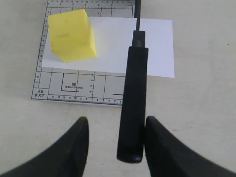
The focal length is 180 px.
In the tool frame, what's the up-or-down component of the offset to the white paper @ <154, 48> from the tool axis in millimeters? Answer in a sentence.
Relative to where the jaws point in the wrist view, the white paper @ <154, 48> is 10mm up.
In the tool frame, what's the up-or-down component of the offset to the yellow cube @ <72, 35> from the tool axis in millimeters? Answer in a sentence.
Relative to where the jaws point in the wrist view, the yellow cube @ <72, 35> is 39mm up.
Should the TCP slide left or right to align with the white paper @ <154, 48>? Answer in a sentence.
Relative to my fingers, the white paper @ <154, 48> is on my right.
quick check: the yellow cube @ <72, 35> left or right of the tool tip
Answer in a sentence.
To center on the yellow cube @ <72, 35>, the arm must translate left.
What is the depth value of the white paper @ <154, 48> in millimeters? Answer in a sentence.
The white paper @ <154, 48> is at a depth of 339mm.
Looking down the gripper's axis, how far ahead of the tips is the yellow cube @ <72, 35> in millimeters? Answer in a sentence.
The approach depth from the fingertips to the yellow cube @ <72, 35> is about 187mm.
